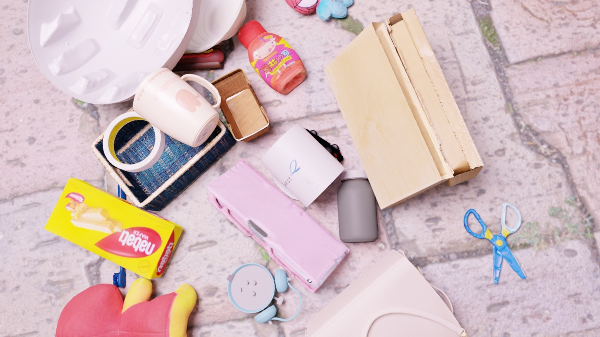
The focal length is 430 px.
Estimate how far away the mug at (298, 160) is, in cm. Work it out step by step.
Edge pixels: (275, 141), (324, 190)
Real size parallel to the image plane: about 10.6 cm
Size in the image = sqrt((324 - 275)^2 + (190 - 141)^2) = 69 px
Distance = focal length * real size / size in the image = 430 * 10.6 / 69 = 66.1 cm
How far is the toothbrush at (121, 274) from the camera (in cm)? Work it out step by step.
Edge pixels: (120, 187), (119, 287)
Real size parallel to the image plane: about 16.9 cm
Size in the image = sqrt((120 - 119)^2 + (287 - 187)^2) = 100 px
Distance = focal length * real size / size in the image = 430 * 16.9 / 100 = 72.7 cm
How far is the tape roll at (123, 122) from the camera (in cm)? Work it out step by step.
Edge pixels: (108, 126), (156, 162)
Real size parallel to the image plane: about 9.4 cm
Size in the image = sqrt((156 - 108)^2 + (162 - 126)^2) = 60 px
Distance = focal length * real size / size in the image = 430 * 9.4 / 60 = 67.4 cm
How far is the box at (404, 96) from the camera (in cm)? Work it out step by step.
Edge pixels: (367, 25), (435, 186)
Real size parallel to the image plane: about 26.0 cm
Size in the image = sqrt((435 - 367)^2 + (186 - 25)^2) = 175 px
Distance = focal length * real size / size in the image = 430 * 26.0 / 175 = 63.9 cm
